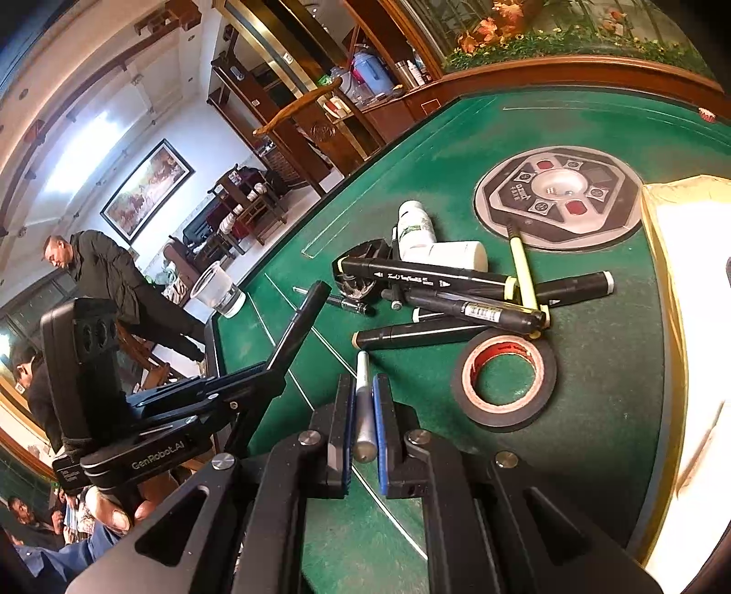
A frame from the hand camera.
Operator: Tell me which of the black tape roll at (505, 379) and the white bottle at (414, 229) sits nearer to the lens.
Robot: the black tape roll
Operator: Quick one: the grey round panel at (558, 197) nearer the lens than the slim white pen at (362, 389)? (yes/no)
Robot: no
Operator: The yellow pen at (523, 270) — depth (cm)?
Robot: 15.8 centimetres
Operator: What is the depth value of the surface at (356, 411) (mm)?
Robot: 102 millimetres
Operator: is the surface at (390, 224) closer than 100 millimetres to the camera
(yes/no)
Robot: no
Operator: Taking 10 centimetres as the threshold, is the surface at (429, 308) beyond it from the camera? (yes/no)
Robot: yes
